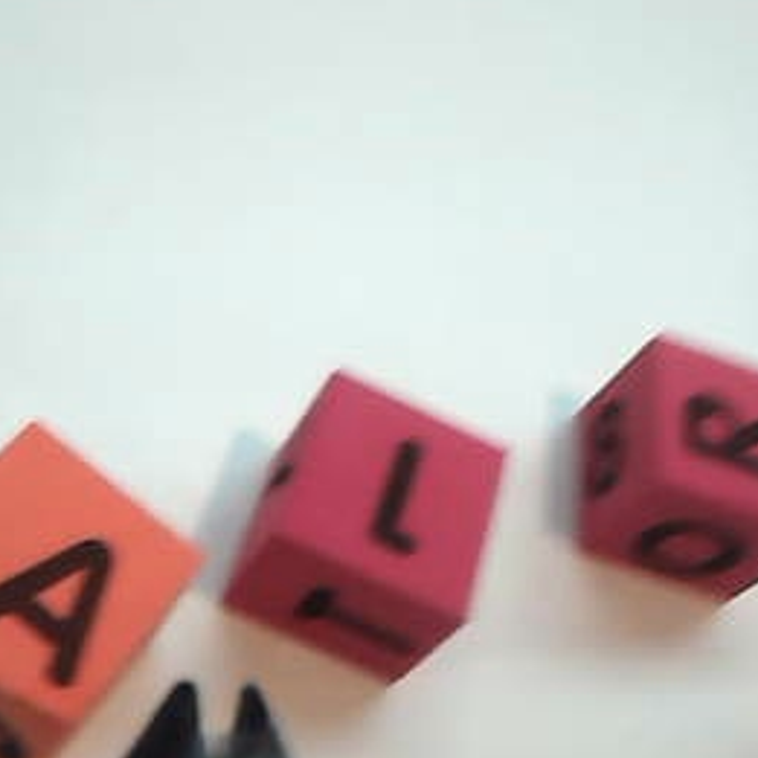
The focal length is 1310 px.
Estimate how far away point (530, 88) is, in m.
0.51
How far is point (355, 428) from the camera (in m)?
0.33
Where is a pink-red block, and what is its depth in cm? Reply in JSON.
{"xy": [701, 495], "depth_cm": 35.2}
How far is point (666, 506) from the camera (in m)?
0.36
